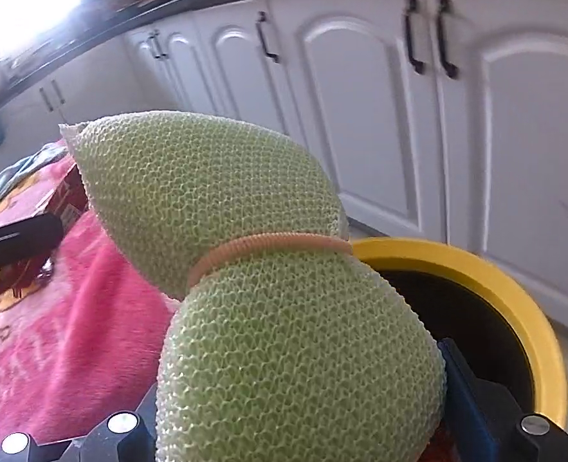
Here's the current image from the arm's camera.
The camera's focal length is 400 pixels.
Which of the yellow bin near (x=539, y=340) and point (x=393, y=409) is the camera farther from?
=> the yellow bin near (x=539, y=340)
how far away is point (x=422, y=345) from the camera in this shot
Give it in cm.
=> 8.7 cm
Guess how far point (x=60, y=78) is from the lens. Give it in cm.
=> 153.0 cm
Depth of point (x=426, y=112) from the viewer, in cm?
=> 61.3 cm
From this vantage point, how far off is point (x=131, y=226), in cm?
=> 9.4 cm
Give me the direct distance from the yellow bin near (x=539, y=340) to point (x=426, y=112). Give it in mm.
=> 483 mm
